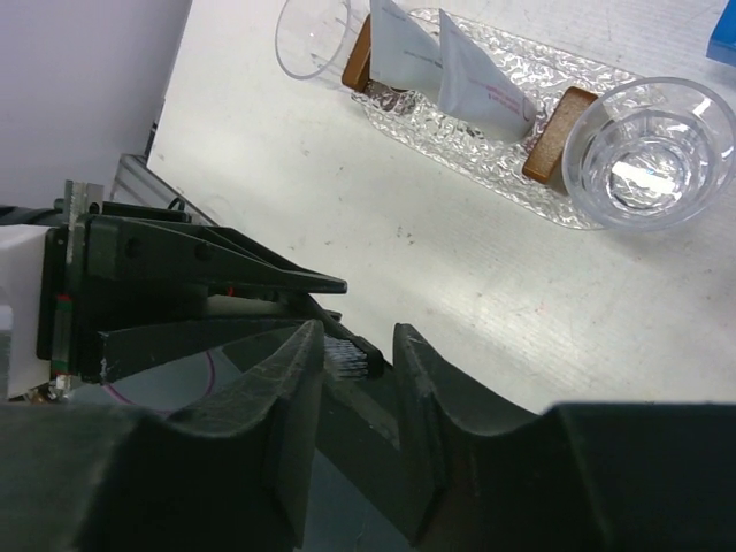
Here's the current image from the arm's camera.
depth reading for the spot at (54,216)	20.1 cm
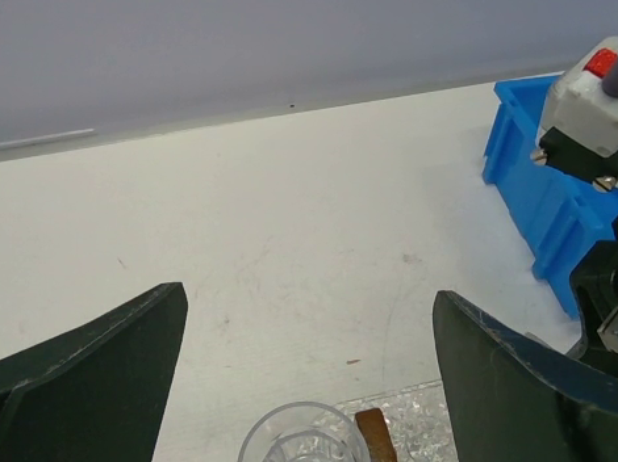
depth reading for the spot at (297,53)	65.3 cm
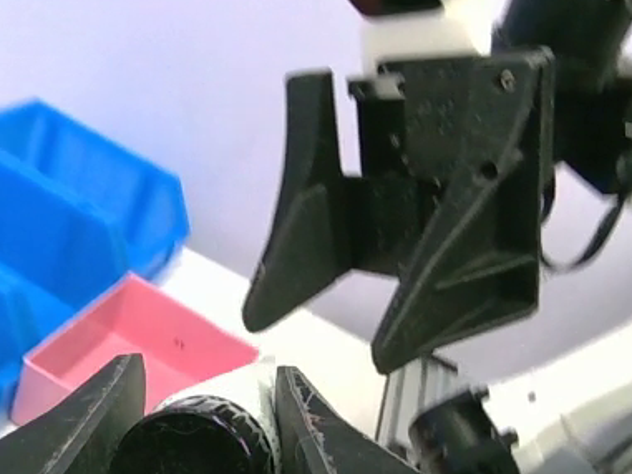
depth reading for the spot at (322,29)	75.7 cm
